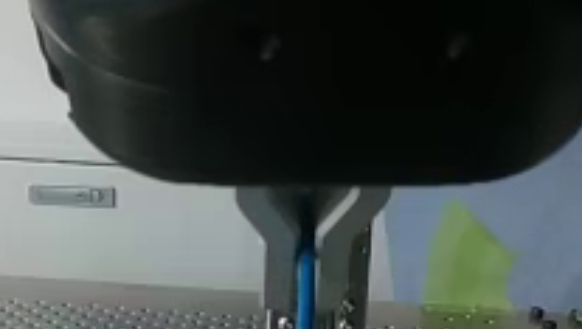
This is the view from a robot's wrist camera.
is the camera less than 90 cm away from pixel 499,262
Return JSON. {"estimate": true}
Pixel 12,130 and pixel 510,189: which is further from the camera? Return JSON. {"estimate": "pixel 12,130"}
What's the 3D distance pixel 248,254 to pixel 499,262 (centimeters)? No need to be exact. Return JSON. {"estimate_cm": 49}
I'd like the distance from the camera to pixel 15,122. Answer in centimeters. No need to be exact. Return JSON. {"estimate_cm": 135}
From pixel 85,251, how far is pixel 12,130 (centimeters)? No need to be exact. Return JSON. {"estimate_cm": 24}
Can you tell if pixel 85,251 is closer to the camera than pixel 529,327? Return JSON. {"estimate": false}
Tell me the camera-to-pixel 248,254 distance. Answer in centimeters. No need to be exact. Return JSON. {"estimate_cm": 113}
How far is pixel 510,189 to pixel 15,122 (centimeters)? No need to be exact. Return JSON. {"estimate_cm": 77}
